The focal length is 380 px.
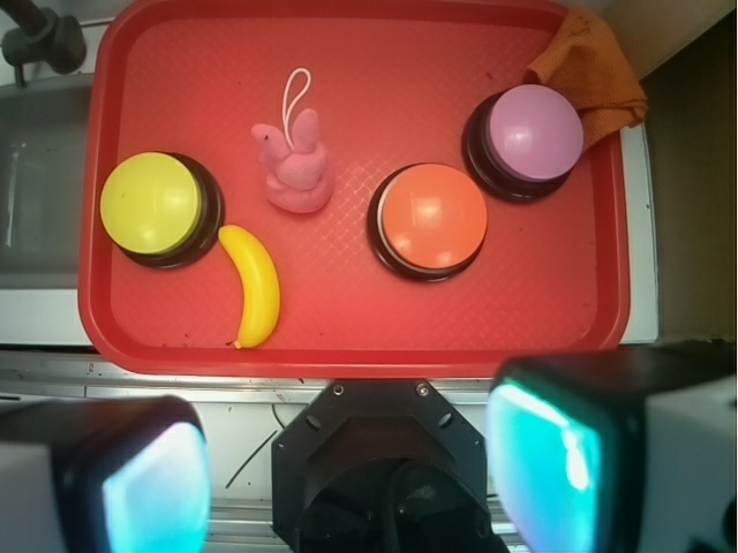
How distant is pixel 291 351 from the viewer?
0.282 meters

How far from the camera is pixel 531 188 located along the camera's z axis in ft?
0.900

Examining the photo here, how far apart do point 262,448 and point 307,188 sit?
194 millimetres

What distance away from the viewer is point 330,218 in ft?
0.951

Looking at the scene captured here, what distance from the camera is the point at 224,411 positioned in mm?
283

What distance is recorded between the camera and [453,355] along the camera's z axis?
28.0cm

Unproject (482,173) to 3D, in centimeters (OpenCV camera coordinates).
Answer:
(9.8, -8.1, 28.1)

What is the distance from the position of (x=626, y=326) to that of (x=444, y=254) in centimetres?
15.8

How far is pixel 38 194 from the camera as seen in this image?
297 millimetres

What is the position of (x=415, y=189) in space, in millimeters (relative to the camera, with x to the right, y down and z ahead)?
(44, -63, 256)

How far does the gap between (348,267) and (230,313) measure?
0.314ft

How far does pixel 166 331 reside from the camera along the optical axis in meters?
0.284

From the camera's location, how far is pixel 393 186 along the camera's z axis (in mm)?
258

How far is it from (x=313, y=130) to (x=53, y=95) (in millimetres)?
264

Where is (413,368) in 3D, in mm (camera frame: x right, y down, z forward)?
(44, 61, 268)

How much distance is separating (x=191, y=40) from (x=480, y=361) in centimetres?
33.9

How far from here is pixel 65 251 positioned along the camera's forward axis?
0.293 metres

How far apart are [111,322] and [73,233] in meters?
0.083
